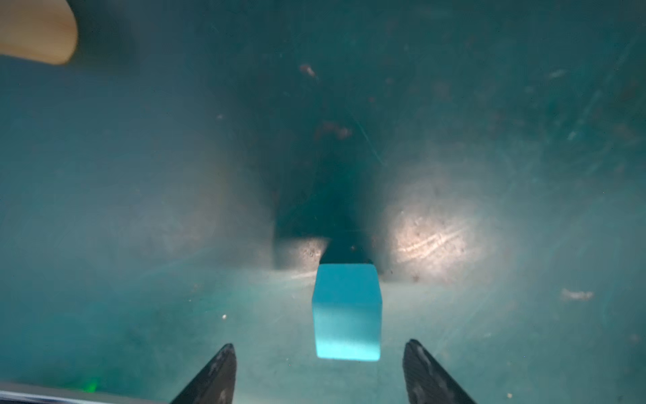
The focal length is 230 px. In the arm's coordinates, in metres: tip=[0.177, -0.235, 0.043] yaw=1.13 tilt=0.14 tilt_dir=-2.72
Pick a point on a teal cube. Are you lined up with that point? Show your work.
Teal cube: pixel (346, 300)
Going straight down, the gripper lands at: (318, 341)
Error right in the image ≈ 0.012 m
Error up in the image ≈ 0.020 m
Image right, in the arm's axes = (cos(yaw), sin(yaw)) = (cos(1.13), sin(1.13)) = (0.427, 0.904)
Image up, in the arm's axes = (-sin(yaw), cos(yaw)) = (-0.904, 0.427)
Move = error right × image right + error up × image up = 0.012 × (0.427, 0.904) + 0.020 × (-0.904, 0.427) = (-0.013, 0.019) m
New position = tip + move = (0.177, -0.235) + (-0.013, 0.019) = (0.164, -0.216) m
Distance to move = √((-0.013)² + 0.019²) = 0.023 m
Lined up (within 0.02 m)? 0.023 ≥ 0.02, so no
